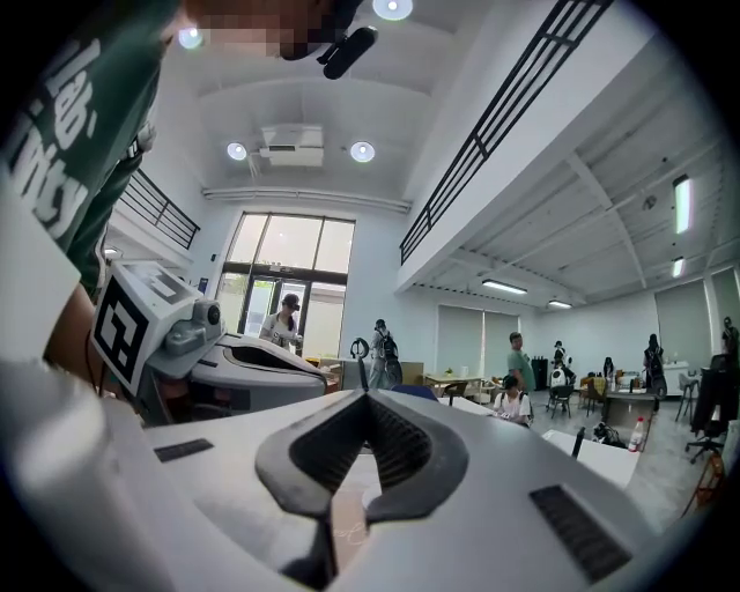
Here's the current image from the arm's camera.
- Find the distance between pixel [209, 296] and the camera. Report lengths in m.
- Pixel [209, 296] sits about 3.357 metres away.
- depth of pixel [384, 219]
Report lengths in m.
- Close to 4.491 metres.
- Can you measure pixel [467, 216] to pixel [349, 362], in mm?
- That's roughly 3029 millimetres.
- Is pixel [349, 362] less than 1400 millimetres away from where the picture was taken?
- no
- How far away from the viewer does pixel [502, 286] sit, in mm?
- It's 2679 millimetres away.
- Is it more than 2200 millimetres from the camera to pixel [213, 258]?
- yes
